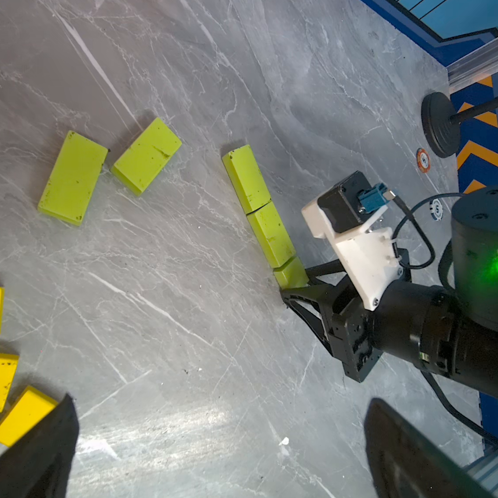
The longest measurement of the lime-green block near (76, 171) is around 6.0 centimeters.
Seen from the camera, of the green brick near (240, 163) and the lime-green block near (76, 171) the further one is the green brick.
